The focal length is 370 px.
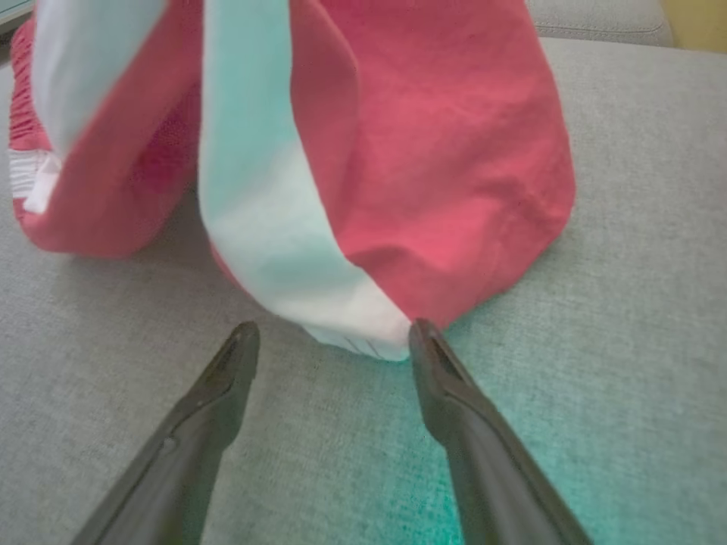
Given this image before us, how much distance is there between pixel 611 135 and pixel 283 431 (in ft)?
0.651

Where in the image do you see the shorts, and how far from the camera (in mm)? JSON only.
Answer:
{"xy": [450, 151], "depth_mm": 126}

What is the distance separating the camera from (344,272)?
0.104 meters

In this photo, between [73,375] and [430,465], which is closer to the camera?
[430,465]

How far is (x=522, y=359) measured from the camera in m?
0.119

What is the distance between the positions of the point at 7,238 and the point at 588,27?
1.950 feet

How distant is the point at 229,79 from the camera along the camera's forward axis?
76 mm

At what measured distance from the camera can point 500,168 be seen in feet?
0.426

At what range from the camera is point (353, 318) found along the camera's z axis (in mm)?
106

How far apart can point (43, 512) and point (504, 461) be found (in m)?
0.137

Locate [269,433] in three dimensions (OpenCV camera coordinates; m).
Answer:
(-0.029, 0.049, 0.109)

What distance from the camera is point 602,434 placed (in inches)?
4.15

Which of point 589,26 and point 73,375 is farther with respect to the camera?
point 589,26

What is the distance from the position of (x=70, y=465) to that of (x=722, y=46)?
65.2 centimetres

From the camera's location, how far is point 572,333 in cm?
12.4

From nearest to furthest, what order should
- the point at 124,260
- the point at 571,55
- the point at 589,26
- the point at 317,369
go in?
1. the point at 317,369
2. the point at 124,260
3. the point at 571,55
4. the point at 589,26

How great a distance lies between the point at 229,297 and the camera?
139mm

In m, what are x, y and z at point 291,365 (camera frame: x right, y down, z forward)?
(-0.024, 0.031, 0.121)
